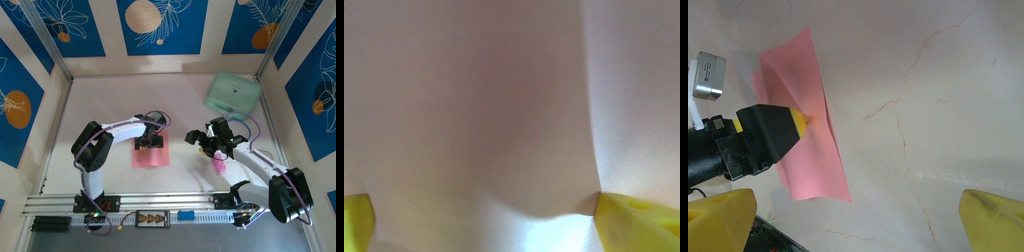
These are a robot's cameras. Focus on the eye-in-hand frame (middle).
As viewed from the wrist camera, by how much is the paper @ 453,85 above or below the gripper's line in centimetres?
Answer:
4.5 cm up.
